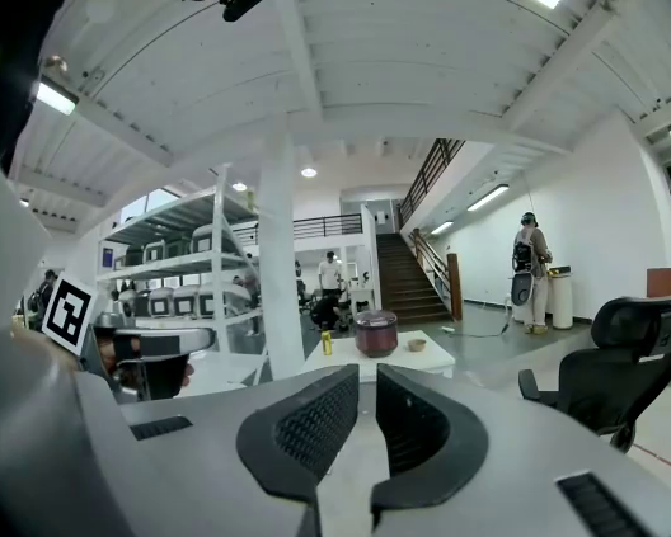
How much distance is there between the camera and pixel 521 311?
2120mm

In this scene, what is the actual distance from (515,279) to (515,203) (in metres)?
1.786

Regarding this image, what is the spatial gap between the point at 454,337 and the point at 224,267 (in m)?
2.948

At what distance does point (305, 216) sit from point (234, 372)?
7391 mm

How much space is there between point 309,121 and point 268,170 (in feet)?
2.098

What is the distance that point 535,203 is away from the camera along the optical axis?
2.048 metres

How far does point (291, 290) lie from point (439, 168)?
12.488 feet

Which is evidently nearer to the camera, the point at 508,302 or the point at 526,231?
the point at 526,231

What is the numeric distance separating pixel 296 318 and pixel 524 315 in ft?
9.383

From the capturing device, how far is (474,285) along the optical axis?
4.163 m

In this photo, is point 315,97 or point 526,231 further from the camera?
point 526,231

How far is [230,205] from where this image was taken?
1407 millimetres

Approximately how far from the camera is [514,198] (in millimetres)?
2532

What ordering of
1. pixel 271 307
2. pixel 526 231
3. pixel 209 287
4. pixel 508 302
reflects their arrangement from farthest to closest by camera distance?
pixel 508 302
pixel 526 231
pixel 271 307
pixel 209 287

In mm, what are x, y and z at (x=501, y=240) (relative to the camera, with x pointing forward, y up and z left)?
(3050, 605, -3365)

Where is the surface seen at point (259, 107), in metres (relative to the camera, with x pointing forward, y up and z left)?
(1.523, 1.550, 0.780)

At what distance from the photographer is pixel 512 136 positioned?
1308 millimetres

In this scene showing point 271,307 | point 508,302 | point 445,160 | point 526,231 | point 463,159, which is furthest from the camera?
point 445,160

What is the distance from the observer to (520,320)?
2.172 meters

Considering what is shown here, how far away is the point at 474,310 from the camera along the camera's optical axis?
3.491 m

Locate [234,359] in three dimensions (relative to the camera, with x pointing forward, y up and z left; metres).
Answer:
(1.500, -0.774, 0.889)

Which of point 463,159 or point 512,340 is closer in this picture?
point 512,340

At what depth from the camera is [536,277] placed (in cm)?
162.9
